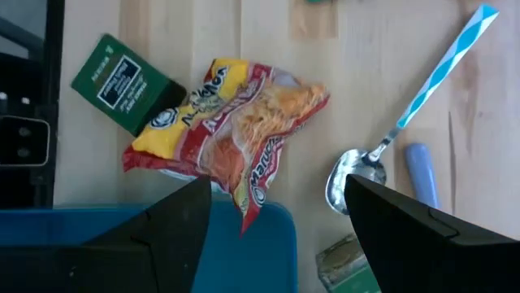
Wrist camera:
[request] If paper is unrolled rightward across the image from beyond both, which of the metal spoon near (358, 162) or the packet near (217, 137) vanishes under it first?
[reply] The packet.
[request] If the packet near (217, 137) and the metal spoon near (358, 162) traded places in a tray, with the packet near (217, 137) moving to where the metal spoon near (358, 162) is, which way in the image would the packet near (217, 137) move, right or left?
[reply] Right.
